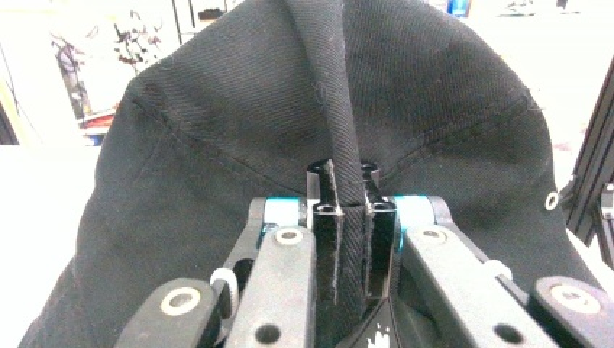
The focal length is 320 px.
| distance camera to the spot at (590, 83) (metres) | 2.35 |
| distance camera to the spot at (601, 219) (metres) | 1.03 |
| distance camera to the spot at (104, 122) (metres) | 2.70 |
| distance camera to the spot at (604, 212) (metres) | 1.02 |
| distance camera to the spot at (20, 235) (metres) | 0.31 |
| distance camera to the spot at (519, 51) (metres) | 2.31 |
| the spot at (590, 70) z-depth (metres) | 2.32 |
